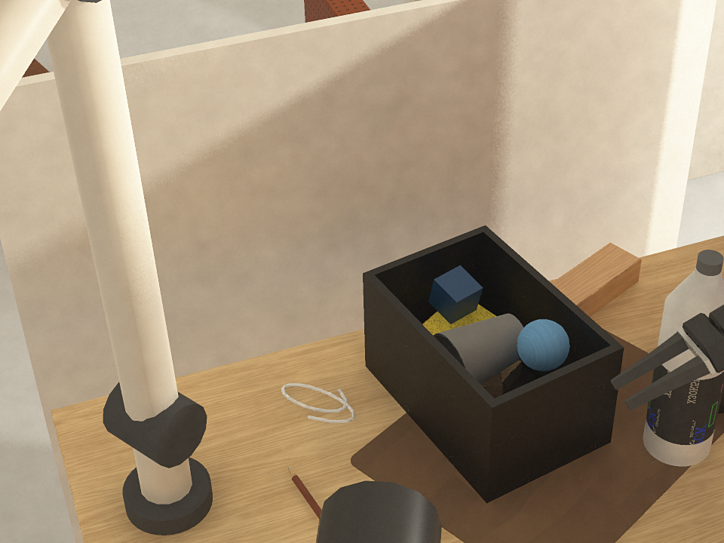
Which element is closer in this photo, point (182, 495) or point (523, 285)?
point (182, 495)

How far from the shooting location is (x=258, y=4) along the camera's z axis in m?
4.600

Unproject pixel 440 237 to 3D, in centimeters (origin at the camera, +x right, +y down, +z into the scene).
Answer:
(12.7, -5.5, 210.3)

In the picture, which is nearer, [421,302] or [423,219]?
[421,302]

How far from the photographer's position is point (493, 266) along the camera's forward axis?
182.4cm

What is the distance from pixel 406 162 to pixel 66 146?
51.7cm

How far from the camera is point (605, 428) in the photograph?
5.594 ft

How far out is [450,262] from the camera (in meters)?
1.814

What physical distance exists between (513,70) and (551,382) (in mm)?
572

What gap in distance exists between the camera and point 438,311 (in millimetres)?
1787

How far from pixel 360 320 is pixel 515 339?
1.648 ft

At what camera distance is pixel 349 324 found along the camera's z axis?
2.148 m

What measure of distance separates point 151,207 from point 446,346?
479mm

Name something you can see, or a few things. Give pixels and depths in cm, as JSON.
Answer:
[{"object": "ball", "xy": [543, 345], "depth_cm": 164.0}]

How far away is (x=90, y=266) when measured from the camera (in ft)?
6.229

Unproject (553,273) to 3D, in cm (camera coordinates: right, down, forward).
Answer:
(33.0, 0.3, 224.5)

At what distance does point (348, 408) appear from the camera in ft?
5.871

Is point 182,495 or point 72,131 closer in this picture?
point 72,131
